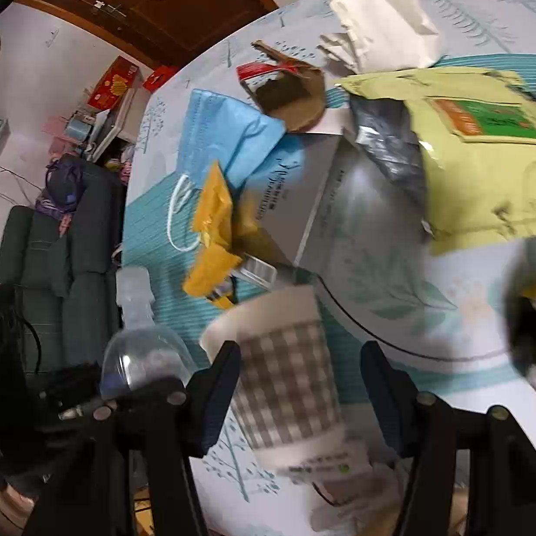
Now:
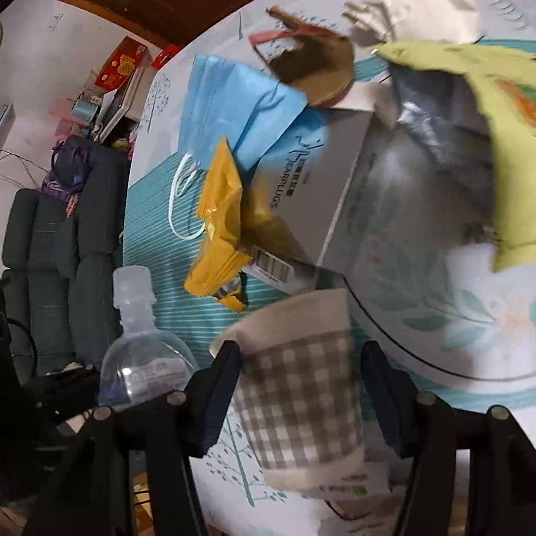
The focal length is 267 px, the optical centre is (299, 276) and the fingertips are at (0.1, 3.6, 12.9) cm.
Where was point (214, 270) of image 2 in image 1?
[210, 273]
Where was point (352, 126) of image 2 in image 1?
[323, 148]
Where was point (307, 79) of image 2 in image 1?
[287, 107]
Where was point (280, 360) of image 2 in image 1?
[259, 348]
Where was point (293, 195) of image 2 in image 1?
[275, 209]
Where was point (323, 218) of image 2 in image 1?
[299, 226]
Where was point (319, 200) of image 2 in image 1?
[296, 212]
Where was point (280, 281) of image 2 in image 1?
[265, 282]
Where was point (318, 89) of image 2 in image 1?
[296, 116]
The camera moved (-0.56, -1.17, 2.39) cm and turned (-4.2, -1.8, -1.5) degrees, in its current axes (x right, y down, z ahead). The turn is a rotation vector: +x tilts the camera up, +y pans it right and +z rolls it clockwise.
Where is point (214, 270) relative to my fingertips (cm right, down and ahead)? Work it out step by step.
In image 1: (210, 273)
Lens distortion: small
Corrected for the turn = (210, 273) rotated by (4.2, 1.8, 1.5) degrees = (219, 251)
Parallax in y = 251 - 270 = -19 px
Pixels from centre = 251 - 276 = -25 px
Depth = (focal length * move down - pixels from centre * move ahead) / parallax = (267 * (-1.17) - (-25) * 2.39) / (-19) = (-312.39 - (-59.75)) / (-19) = -252.64 / (-19) = 13.3 cm
Right of the camera ~ -4.4 cm
Down from the camera ~ -0.3 cm
Offset = (right, down, depth) - fingertips = (-4.4, -0.3, 13.3) - (0.1, 3.6, 12.9) = (-4.5, -3.9, 0.4) cm
Would closing now pinch that exact spot? no
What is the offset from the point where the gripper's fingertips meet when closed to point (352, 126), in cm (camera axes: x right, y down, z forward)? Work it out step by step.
In image 1: (323, 148)
Lens distortion: too large to triangulate
Depth by eye ~ 12.1 cm
Right of the camera ~ 2.7 cm
Down from the camera ~ -7.8 cm
Offset = (right, down, depth) - fingertips = (2.7, -7.8, 12.1) - (0.1, 3.6, 12.9) = (2.6, -11.4, -0.8) cm
Would closing now pinch that exact spot? no
